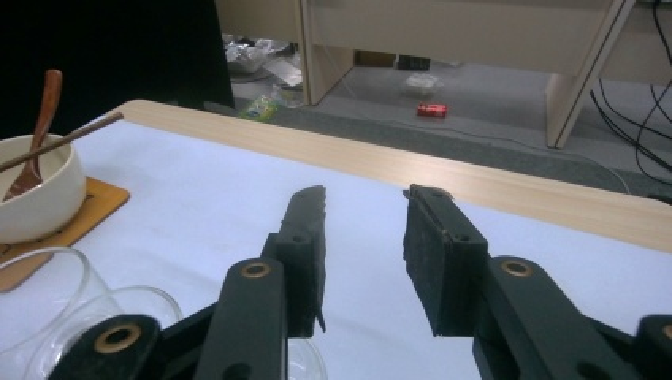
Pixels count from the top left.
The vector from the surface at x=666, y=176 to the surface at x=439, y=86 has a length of 3.6 ft.
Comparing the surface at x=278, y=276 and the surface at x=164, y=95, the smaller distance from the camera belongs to the surface at x=278, y=276.
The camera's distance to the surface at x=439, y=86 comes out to 6.6 ft.
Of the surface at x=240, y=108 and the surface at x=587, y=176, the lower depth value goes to the surface at x=587, y=176.
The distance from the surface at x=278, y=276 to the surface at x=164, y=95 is 5.7 ft.
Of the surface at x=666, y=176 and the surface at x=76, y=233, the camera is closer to the surface at x=76, y=233.
